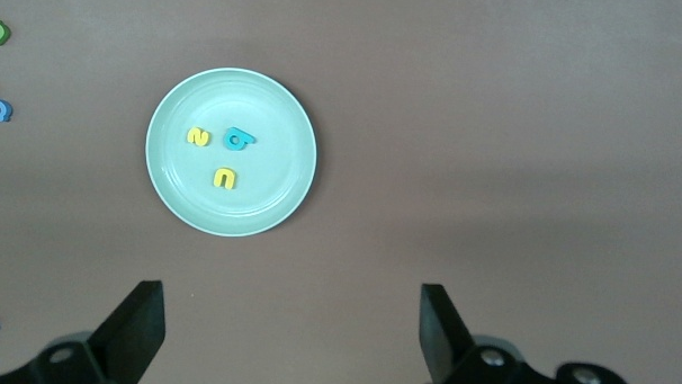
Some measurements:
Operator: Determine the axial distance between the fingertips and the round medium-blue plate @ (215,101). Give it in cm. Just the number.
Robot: 36.3
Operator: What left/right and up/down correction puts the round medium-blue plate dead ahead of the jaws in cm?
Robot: left by 11.5, up by 5.7
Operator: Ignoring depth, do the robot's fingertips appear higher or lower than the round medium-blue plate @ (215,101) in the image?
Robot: lower
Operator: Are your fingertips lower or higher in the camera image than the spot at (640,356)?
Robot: higher
